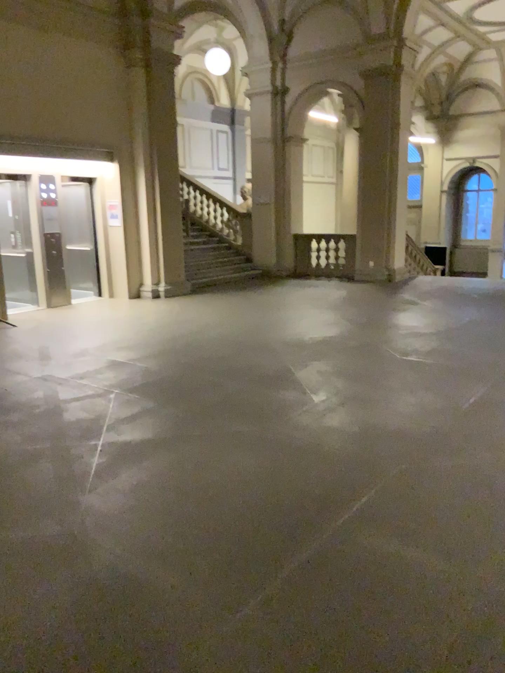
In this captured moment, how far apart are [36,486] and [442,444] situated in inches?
100

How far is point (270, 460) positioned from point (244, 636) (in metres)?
1.52

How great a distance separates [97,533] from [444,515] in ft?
5.70

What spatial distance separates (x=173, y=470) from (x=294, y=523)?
0.92 metres

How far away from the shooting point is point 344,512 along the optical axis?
9.52 feet

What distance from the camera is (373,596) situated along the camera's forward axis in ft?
7.43

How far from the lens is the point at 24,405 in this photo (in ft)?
15.0

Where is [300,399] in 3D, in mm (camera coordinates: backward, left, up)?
(-4625, -399, -581)

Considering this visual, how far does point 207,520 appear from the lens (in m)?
2.86

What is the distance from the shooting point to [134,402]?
4.61 metres

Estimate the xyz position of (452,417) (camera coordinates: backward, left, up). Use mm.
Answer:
(-4172, -1493, -661)

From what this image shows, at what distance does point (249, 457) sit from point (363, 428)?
3.01 feet

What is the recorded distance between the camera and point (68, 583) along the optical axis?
2.38 m

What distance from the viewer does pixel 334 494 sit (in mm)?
3098

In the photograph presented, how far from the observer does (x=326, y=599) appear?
88.9 inches

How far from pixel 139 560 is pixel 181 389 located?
2.45 m

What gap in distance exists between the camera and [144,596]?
2.30m

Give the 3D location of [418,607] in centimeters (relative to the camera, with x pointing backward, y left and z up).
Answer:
(-219, -65, -109)
